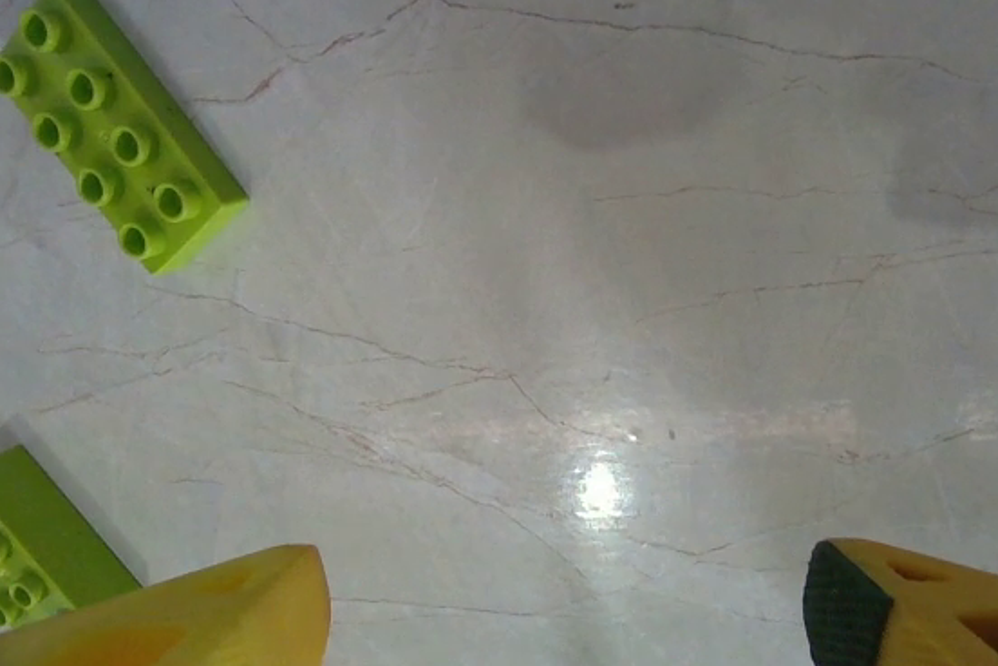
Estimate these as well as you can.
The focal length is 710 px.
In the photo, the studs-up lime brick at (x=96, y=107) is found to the left of the gripper.
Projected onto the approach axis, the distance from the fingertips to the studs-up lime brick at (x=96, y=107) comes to 10 cm.
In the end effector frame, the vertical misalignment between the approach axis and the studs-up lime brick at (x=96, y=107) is 4 cm up.
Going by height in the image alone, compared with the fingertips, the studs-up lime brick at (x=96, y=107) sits higher.
